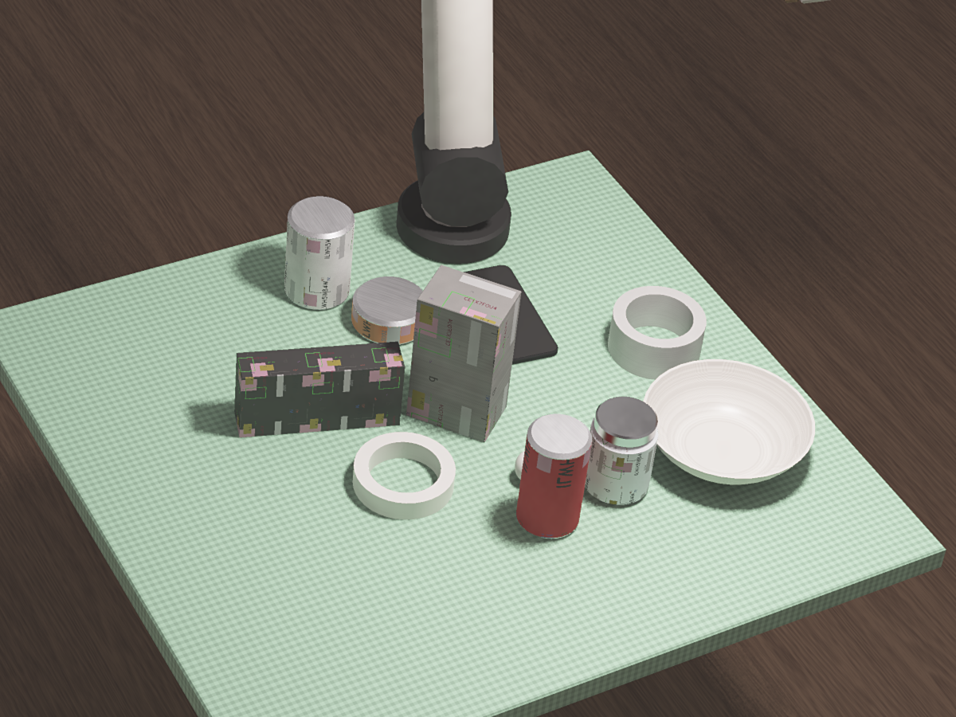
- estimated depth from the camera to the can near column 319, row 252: 288 cm
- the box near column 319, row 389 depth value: 275 cm
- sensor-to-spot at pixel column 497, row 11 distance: 462 cm
